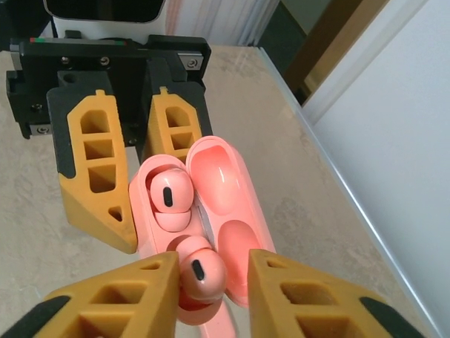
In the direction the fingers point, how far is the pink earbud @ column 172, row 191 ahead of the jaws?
0.6 inches
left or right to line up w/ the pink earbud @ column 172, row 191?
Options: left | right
left
